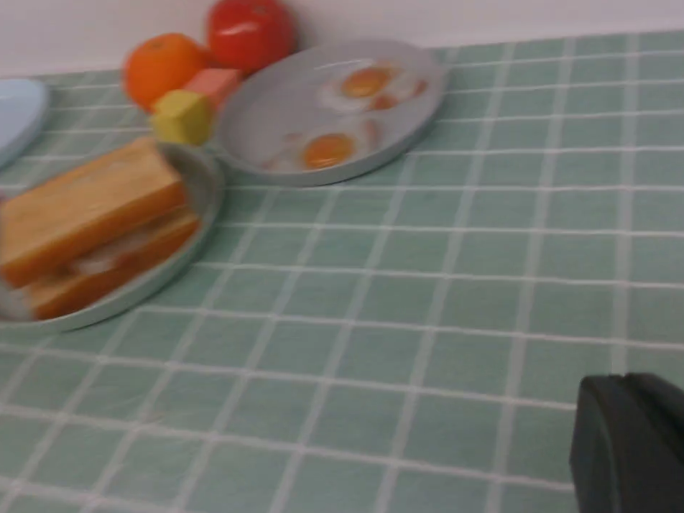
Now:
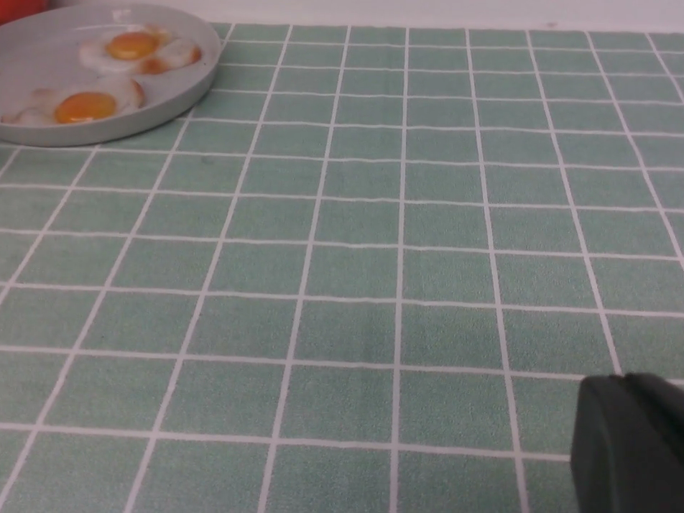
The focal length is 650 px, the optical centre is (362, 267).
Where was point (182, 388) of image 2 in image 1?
[416, 420]
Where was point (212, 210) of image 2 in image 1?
[438, 245]
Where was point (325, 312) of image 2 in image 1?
[547, 354]
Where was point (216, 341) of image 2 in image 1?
[445, 377]
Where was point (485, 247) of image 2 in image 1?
out of view
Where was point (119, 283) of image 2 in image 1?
[360, 317]
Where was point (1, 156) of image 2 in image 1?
[263, 197]
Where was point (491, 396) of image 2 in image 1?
out of view
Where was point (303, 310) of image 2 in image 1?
[525, 350]
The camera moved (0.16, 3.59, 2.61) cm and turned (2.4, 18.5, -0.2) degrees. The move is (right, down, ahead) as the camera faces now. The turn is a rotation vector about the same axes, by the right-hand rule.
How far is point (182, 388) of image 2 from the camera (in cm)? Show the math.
In image 1: (416, 420)
Lens distortion: small
Without the rotation = (416, 420) rotated by (-2.4, -18.5, 0.2) degrees = (202, 454)
Shift in y = 454 - 388 = 66 px
Pixels from centre = 454 - 267 = 187 px
Depth = (focal length * move down - pixels from centre * move ahead) / shift = (650 * 3.59 - 187 * 2.61) / 66 = (2333.5 - 488.07) / 66 = 1845.43 / 66 = 28.0 cm
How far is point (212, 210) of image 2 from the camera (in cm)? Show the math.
In image 1: (438, 245)
Lens distortion: small
Without the rotation = (438, 245) rotated by (-2.4, -18.5, 0.2) degrees = (226, 272)
Shift in y = 272 - 210 = 62 px
Pixels from centre = 272 - 267 = 5 px
Depth = (focal length * move down - pixels from centre * move ahead) / shift = (650 * 3.59 - 5 * 2.61) / 62 = (2333.5 - 13.05) / 62 = 2320.45 / 62 = 37.4 cm
